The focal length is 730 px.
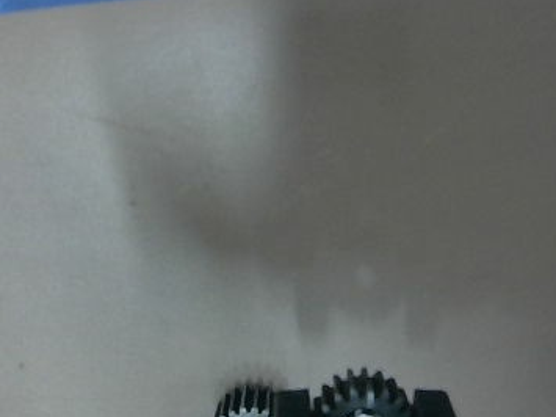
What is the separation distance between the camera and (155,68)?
0.179 m

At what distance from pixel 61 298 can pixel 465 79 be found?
0.120 meters

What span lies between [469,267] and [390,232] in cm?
2.3

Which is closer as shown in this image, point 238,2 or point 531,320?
point 238,2

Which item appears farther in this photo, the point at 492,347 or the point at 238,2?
the point at 492,347

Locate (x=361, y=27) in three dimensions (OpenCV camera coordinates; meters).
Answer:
(0.020, -0.044, 0.175)

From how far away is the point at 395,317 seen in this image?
19.7 centimetres

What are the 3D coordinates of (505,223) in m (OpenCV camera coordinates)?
(0.060, 0.004, 0.189)

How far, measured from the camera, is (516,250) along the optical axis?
0.191 m

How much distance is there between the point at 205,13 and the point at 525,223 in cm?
9.8

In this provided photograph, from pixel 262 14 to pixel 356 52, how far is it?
2.5 centimetres

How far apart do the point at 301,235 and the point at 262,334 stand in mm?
30

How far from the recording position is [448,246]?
0.627ft

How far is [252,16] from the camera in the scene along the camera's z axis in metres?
0.175

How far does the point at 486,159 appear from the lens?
0.604 ft

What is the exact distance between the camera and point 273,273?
195 millimetres

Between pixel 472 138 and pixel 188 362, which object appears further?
pixel 188 362

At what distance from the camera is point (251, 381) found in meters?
0.204

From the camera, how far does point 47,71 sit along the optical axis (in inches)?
7.09

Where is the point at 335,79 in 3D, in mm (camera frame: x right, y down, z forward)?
(14, -32, 179)

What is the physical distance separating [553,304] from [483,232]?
29mm
